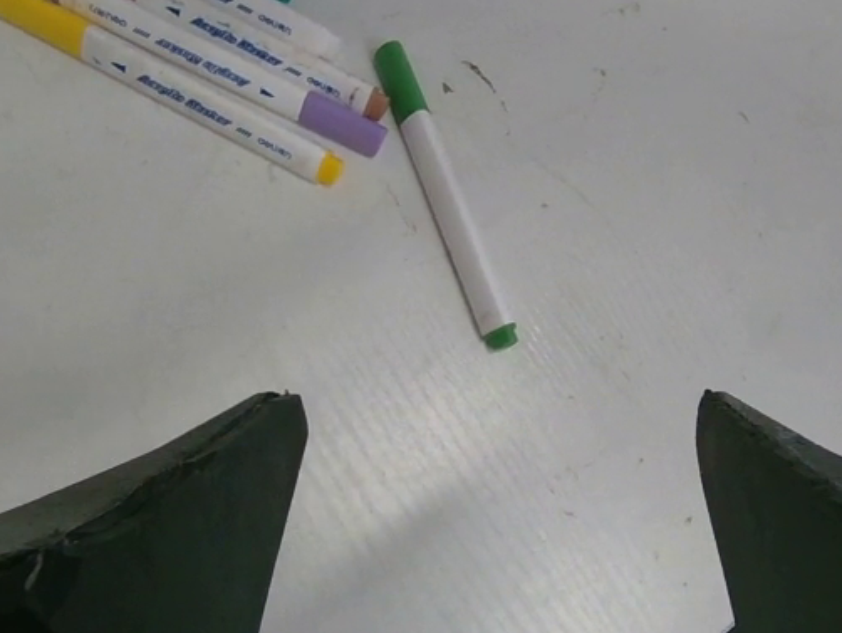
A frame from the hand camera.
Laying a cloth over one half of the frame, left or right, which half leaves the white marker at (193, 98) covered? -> left
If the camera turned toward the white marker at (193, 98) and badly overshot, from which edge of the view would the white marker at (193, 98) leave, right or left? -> right
